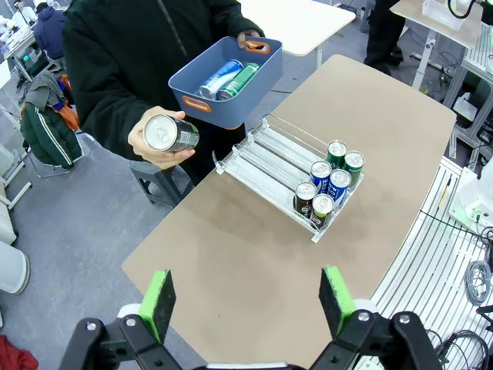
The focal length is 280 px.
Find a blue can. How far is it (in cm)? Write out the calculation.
Location: (320, 171)
Edges: (310, 175), (328, 178)
Size in pixels = √((328 − 310)² + (178 − 175)²) = 18 px
Actual size ≈ 4.5 cm
Depth = focal length × actual size ÷ size in pixels = 280 × 4.5 ÷ 18 = 70.0 cm
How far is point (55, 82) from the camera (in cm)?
167.7
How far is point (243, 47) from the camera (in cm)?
68.8
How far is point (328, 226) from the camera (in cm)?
71.8
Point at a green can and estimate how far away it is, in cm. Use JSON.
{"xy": [353, 158], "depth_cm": 66.2}
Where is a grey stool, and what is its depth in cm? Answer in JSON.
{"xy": [146, 173], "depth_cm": 150.7}
